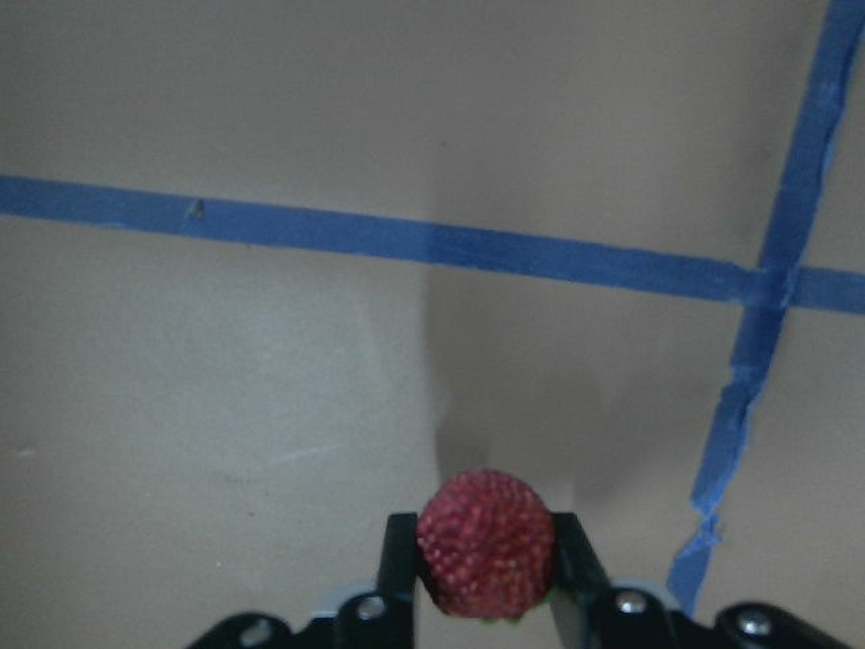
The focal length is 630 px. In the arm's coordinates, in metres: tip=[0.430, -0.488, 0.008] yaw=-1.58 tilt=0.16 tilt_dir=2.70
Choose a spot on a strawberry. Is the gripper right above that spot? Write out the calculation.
Strawberry: pixel (484, 530)
Spot straight below the gripper: (482, 552)
Gap right in the picture ≈ 0.001 m
Gap up in the picture ≈ 0.019 m
Picture right, in the arm's axes = (cos(yaw), sin(yaw)) = (cos(-1.58), sin(-1.58)) = (-0.009, -1.000)
Picture up, in the arm's axes = (-sin(yaw), cos(yaw)) = (1.000, -0.009)
Move = gap right × picture right + gap up × picture up = 0.001 × (-0.009, -1.000) + 0.019 × (1.000, -0.009) = (0.019, -0.001) m
Target = tip + move = (0.430, -0.488) + (0.019, -0.001) = (0.449, -0.489) m
Length of the move = √(0.019² + (-0.001)²) = 0.019 m
Lined up (within 0.02 m)? 0.019 < 0.02, so yes
